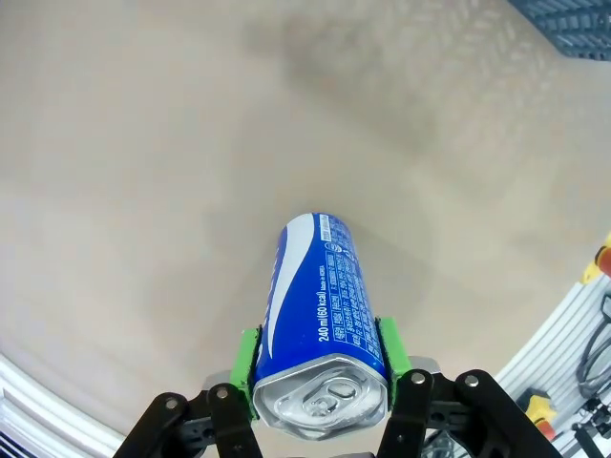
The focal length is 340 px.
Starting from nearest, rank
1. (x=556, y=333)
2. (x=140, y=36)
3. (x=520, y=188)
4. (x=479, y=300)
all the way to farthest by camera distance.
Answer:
(x=140, y=36), (x=520, y=188), (x=479, y=300), (x=556, y=333)

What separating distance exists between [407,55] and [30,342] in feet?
1.43

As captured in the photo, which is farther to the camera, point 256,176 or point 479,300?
point 479,300

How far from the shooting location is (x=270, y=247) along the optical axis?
24.0 cm

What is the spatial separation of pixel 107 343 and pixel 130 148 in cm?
18.0

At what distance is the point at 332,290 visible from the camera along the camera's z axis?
0.14 m

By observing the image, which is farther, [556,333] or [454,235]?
[556,333]

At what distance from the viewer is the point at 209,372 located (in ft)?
0.93

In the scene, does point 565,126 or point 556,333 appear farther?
point 556,333

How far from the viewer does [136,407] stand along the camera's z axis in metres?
0.30

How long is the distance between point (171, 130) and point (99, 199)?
0.256 feet

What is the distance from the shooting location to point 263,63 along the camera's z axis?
0.19 m

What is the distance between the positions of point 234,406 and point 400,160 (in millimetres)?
183

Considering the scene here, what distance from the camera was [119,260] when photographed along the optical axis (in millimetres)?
240

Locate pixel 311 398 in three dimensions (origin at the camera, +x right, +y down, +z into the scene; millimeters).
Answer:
(0, 53, 112)

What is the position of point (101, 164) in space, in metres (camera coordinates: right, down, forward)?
(-0.151, -0.059, 0.211)

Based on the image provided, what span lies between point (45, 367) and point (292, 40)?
0.40 m

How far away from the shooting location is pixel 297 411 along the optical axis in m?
0.11

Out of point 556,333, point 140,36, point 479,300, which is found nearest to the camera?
point 140,36

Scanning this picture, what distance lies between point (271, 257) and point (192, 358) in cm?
12.2

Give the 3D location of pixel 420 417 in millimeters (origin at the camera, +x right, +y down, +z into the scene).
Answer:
(30, 47, 85)

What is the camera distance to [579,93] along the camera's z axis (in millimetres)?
198

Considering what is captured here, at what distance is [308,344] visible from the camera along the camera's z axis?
0.11m
